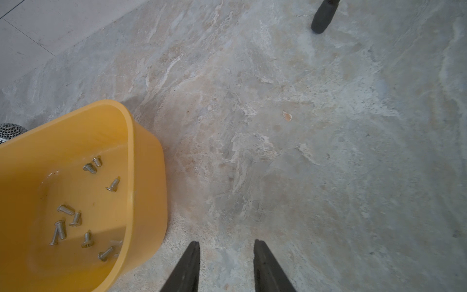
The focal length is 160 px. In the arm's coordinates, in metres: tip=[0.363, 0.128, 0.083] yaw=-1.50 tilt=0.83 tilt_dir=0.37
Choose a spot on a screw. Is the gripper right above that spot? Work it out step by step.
Screw: pixel (103, 256)
Spot straight below the gripper: (249, 234)
Error right in the picture ≈ -0.171 m
Error up in the picture ≈ -0.028 m
Picture right, in the arm's axes = (cos(yaw), sin(yaw)) = (cos(-1.50), sin(-1.50)) = (0.071, -0.997)
Picture up, in the arm's axes = (-sin(yaw), cos(yaw)) = (0.997, 0.071)
Move = error right × picture right + error up × picture up = -0.171 × (0.071, -0.997) + (-0.028) × (0.997, 0.071) = (-0.040, 0.168) m
New position = tip + move = (0.363, 0.128) + (-0.040, 0.168) = (0.323, 0.296) m
Length of the move = √((-0.040)² + 0.168²) = 0.173 m
Lined up (within 0.02 m)? 0.173 ≥ 0.02, so no
